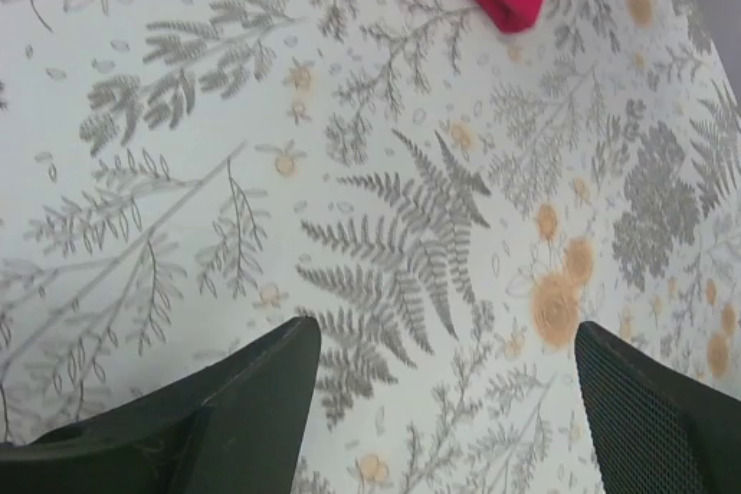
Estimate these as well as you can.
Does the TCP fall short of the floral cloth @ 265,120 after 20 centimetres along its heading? no
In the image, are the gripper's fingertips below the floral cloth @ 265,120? yes
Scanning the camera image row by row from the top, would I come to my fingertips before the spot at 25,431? yes
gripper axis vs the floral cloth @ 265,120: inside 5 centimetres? no
